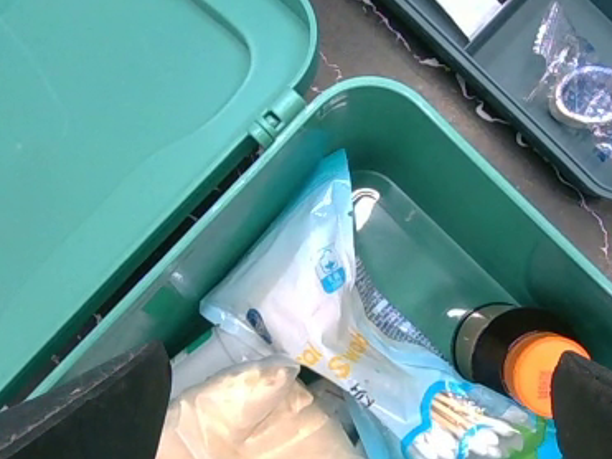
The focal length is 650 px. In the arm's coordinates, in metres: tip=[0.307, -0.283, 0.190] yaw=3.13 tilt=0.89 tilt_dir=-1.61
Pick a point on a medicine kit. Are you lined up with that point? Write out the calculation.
Medicine kit: at (47, 126)
Spot straight below the gripper: (352, 332)
Gap right in the image: about -0.115 m
Gap up in the image: about 0.078 m
Image right, in the arm's axes = (cos(yaw), sin(yaw)) = (cos(3.13), sin(3.13)) = (-1.000, 0.012)
Image up, in the arm's axes = (-sin(yaw), cos(yaw)) = (-0.012, -1.000)
Move = gap right * image right + gap up * image up = -0.115 * (-1.000, 0.012) + 0.078 * (-0.012, -1.000) = (0.114, -0.079) m
Target = tip + move = (0.307, -0.283) + (0.114, -0.079) = (0.421, -0.362) m
Length of the move = sqrt(0.114^2 + (-0.079)^2) = 0.139 m
Lined up (within 0.02 m)? 0.139 >= 0.02, so no
